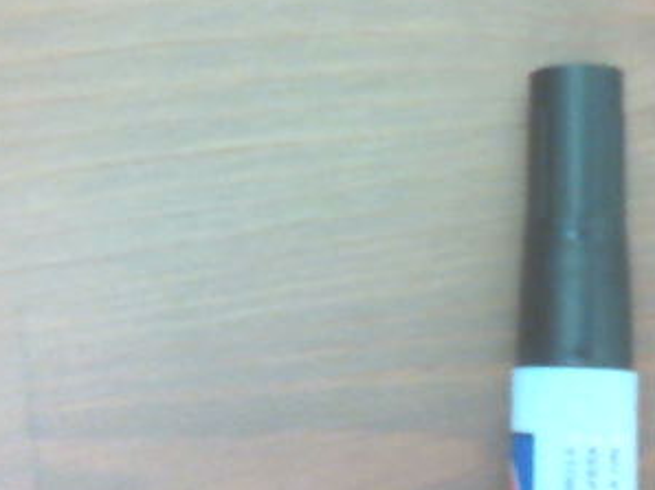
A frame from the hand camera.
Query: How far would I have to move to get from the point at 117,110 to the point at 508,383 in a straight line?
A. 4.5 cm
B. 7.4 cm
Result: B
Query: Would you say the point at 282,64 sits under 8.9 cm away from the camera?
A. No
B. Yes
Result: A
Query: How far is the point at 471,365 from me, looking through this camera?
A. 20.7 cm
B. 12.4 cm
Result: A
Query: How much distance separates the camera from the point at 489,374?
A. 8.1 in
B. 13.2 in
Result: A
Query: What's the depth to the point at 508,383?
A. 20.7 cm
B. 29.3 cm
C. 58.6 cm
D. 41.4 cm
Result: A
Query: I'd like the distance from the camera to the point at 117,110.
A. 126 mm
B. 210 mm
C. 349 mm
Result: B
